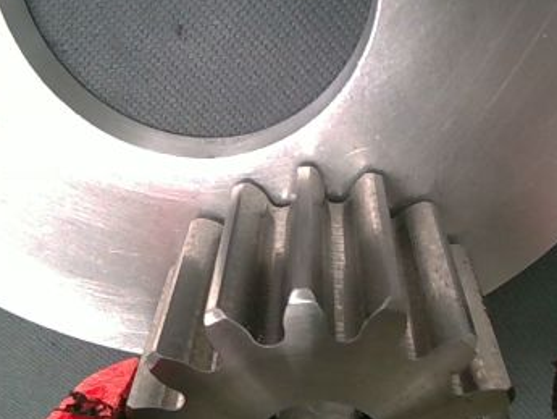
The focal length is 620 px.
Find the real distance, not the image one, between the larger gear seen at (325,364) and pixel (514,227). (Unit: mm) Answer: ~43 mm
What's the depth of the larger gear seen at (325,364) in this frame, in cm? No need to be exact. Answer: That's 7 cm.
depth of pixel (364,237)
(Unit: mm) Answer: 82 mm.
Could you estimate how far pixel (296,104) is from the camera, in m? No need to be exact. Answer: 0.09 m, roughly.
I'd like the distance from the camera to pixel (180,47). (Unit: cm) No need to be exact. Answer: About 9 cm from the camera.
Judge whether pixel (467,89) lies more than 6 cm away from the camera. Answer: Yes.
